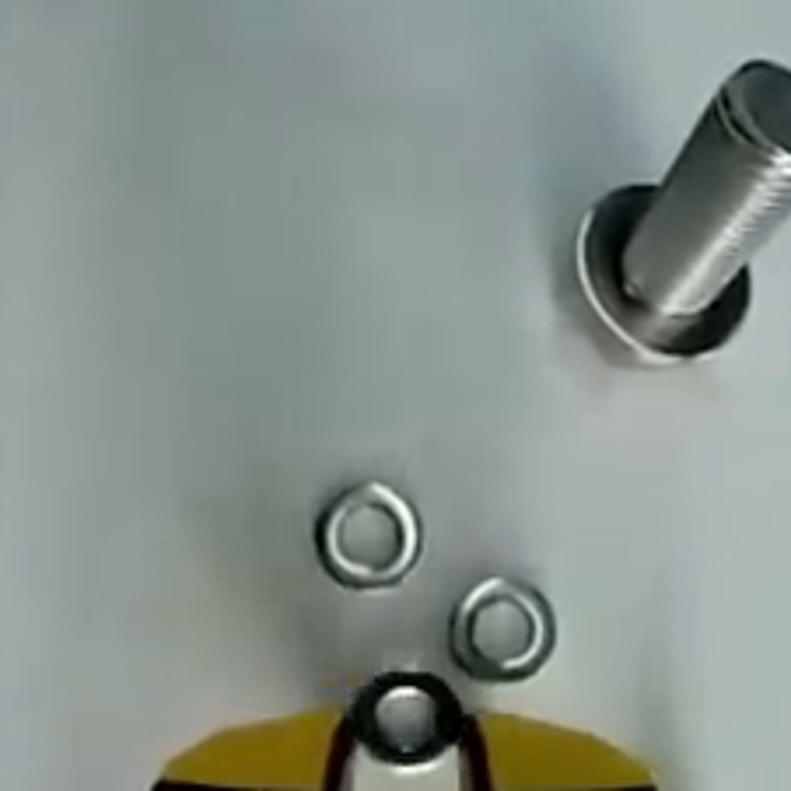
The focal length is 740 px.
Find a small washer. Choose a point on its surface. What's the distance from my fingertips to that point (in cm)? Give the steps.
Where the fingertips would meet: pixel (398, 731), depth ~ 12.5 cm
Small washer: pixel (351, 568), depth ~ 13.0 cm
Forward = object depth - fingertip depth = 13.0 - 12.5 = 0.5 cm
Right of the fingertips ~ -0.8 cm
Down from the fingertips ~ -3.0 cm
Total distance = sqrt(forward**2 + right**2 + down**2) = sqrt(0.5**2 + (-0.8)**2 + (-3.0)**2) = 3.1 cm
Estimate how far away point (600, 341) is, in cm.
14.4
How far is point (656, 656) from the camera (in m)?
0.125
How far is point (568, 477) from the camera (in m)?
0.136
